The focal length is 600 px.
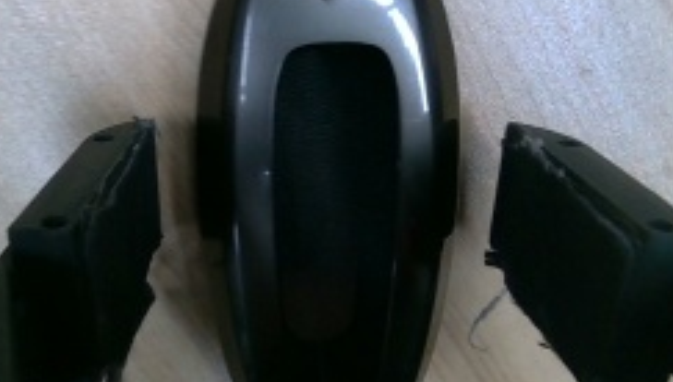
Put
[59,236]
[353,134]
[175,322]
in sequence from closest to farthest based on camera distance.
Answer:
[59,236], [353,134], [175,322]

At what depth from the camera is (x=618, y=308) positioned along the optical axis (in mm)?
70

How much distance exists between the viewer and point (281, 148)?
0.261 feet

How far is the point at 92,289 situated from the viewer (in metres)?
0.063

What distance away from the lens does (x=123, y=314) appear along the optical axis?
0.241 ft

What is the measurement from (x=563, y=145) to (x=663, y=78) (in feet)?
0.131

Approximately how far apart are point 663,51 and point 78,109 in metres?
0.104

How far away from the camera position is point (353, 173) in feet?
0.269

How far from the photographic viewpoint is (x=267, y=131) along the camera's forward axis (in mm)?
78

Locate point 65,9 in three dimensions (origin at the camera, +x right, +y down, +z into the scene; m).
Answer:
(-0.045, -0.030, 0.093)

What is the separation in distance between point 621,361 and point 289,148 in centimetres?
4.6

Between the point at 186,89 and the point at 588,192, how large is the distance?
0.063m

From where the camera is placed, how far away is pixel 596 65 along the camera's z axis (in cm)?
11.1

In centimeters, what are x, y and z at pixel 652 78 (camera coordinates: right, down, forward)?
(5.7, -2.1, 11.3)

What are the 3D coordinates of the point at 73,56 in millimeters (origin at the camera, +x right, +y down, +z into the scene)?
(-44, -22, 96)

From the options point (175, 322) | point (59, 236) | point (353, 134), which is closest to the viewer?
point (59, 236)

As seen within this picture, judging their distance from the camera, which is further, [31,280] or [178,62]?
[178,62]

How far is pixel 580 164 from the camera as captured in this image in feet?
0.264

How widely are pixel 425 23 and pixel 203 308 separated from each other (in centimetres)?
6.8

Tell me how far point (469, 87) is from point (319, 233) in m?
0.043

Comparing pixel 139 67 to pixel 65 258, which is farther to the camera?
pixel 139 67

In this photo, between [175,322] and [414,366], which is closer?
[414,366]

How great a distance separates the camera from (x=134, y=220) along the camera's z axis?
7.7 centimetres
